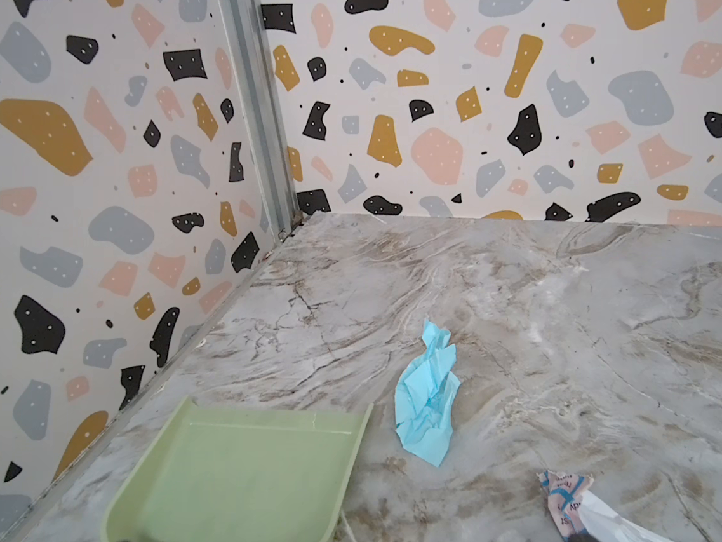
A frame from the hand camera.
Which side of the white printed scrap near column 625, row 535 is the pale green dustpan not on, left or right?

right

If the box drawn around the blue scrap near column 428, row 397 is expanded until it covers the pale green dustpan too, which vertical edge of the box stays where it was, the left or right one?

right

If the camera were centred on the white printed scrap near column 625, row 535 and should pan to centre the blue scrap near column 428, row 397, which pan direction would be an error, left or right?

right

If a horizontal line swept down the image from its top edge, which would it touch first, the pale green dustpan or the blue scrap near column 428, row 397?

the blue scrap

